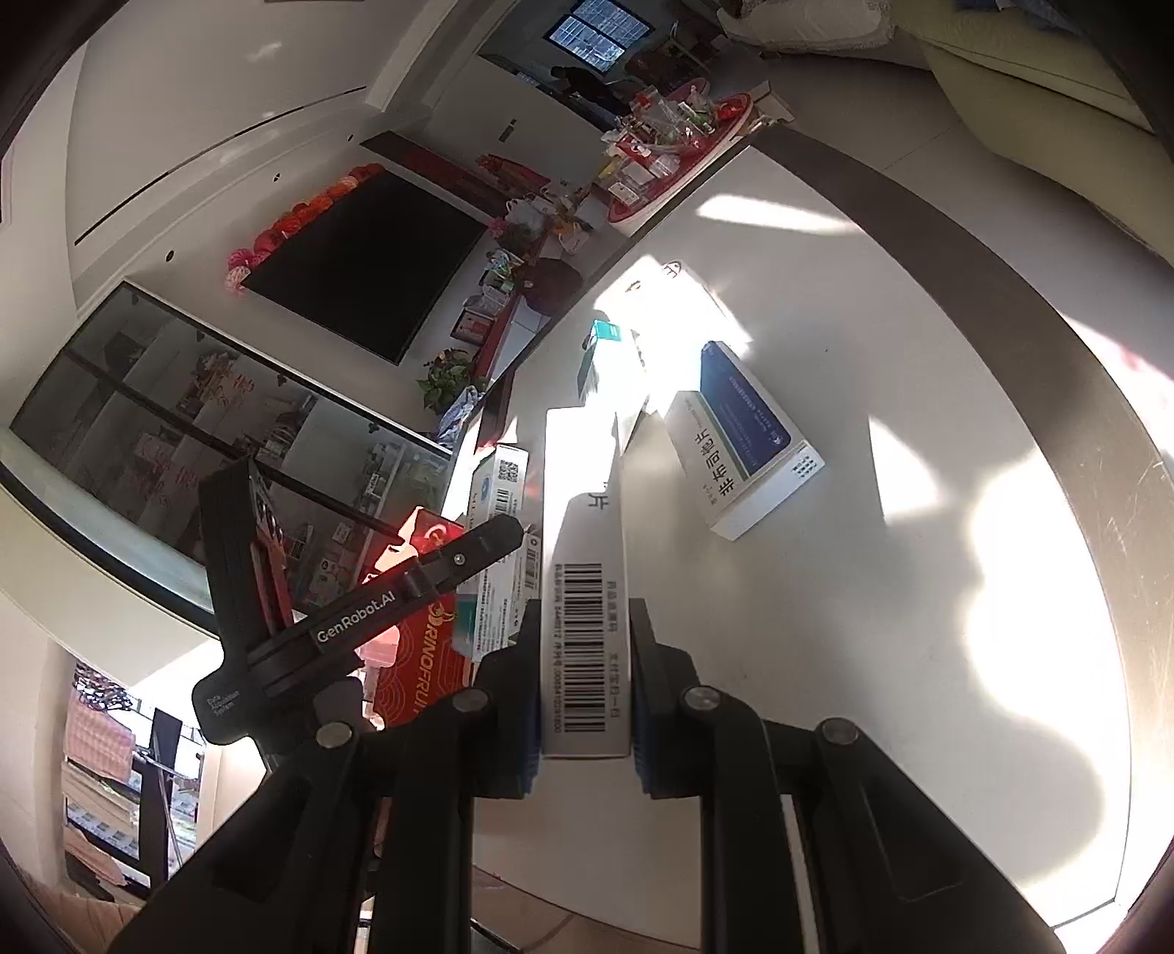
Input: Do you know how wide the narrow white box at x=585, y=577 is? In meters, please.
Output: 0.019 m
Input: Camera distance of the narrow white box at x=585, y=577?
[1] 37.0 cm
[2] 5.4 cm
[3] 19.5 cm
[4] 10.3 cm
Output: [4]
